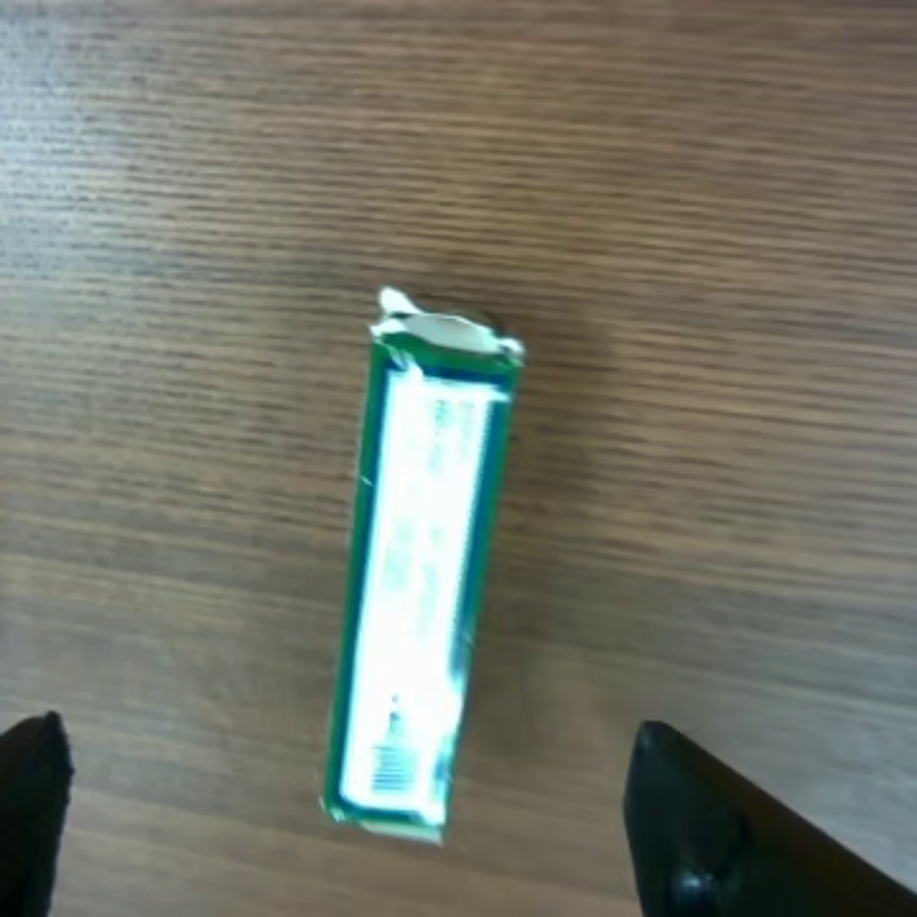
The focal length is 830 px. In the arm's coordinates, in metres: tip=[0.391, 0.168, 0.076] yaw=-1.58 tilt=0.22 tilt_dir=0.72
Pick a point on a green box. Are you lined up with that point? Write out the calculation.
Green box: at (447, 365)
Going straight down, the gripper lands at: (387, 593)
Error right in the picture: about 0.009 m
Error up in the picture: about 0.038 m
Picture right, in the arm's axes = (cos(yaw), sin(yaw)) = (cos(-1.58), sin(-1.58)) = (-0.009, -1.000)
Picture up, in the arm's axes = (-sin(yaw), cos(yaw)) = (1.000, -0.009)
Move = error right * picture right + error up * picture up = 0.009 * (-0.009, -1.000) + 0.038 * (1.000, -0.009) = (0.038, -0.009) m
Target = tip + move = (0.391, 0.168) + (0.038, -0.009) = (0.429, 0.159) m
Length of the move = sqrt(0.038^2 + (-0.009)^2) = 0.039 m
Lined up (within 0.02 m)? 0.039 >= 0.02, so no
